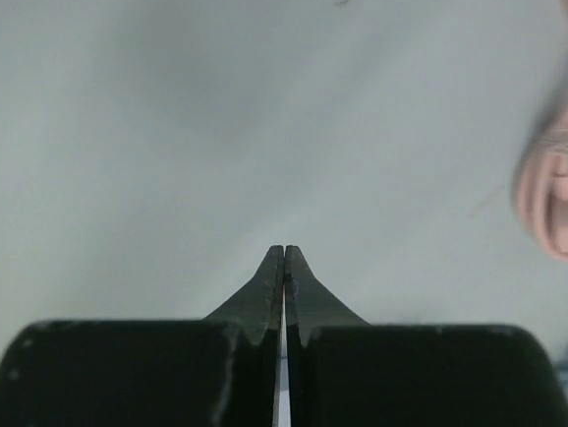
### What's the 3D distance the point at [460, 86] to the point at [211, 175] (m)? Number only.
0.131

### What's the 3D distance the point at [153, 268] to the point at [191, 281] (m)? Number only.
0.021

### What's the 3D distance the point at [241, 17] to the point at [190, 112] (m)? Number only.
0.047

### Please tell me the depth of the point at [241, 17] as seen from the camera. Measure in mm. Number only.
161

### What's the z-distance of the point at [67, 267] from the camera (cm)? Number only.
20.0

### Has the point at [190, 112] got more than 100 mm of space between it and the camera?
yes

